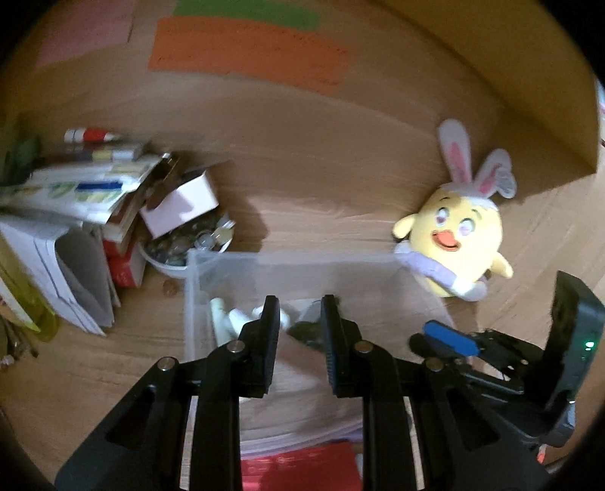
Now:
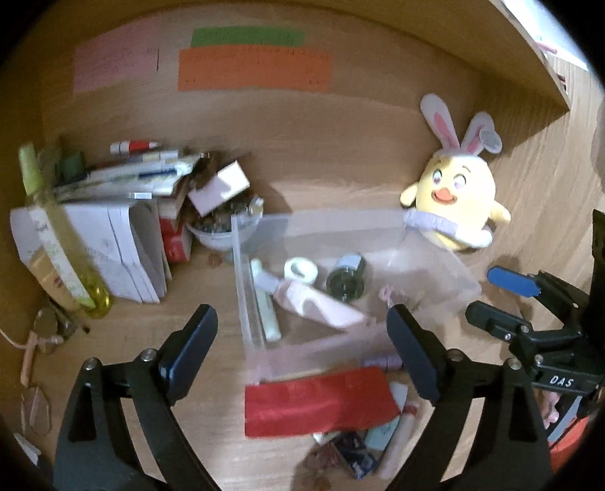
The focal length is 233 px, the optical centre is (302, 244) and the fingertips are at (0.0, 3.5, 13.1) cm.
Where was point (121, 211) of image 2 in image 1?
[47, 244]
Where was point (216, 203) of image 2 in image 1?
[174, 225]
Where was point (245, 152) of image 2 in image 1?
[220, 158]
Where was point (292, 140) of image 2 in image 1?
[280, 149]
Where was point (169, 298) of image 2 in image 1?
[117, 331]
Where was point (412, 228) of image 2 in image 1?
[403, 268]
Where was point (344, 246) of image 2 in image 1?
[322, 288]
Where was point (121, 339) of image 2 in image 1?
[67, 371]
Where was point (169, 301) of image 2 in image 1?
[117, 335]
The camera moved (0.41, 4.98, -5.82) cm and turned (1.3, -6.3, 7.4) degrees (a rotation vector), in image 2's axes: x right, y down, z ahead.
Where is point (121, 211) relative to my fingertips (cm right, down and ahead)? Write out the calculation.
Match in image 1: (47, 244)
Lens distortion: too large to triangulate
Depth by eye ≈ 15.4 cm
Right of the camera ≈ -15.5 cm
Down from the camera ≈ -2.8 cm
From the fingertips = (right, down, depth) − fingertips = (-15.5, -2.8, 15.4) − (0.0, 3.5, 13.1) = (-15.5, -6.3, 2.3) cm
Would closing now pinch that exact spot? no
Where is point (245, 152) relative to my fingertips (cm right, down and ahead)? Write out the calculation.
Match in image 1: (220, 158)
Lens distortion: too large to triangulate
Depth by eye ≈ 31.3 cm
Right of the camera ≈ -8.2 cm
Down from the camera ≈ -13.4 cm
From the fingertips = (right, down, depth) − fingertips = (-8.2, -13.4, 31.3) − (0.0, 3.5, 13.1) = (-8.2, -16.9, 18.2) cm
Would closing now pinch that exact spot? no
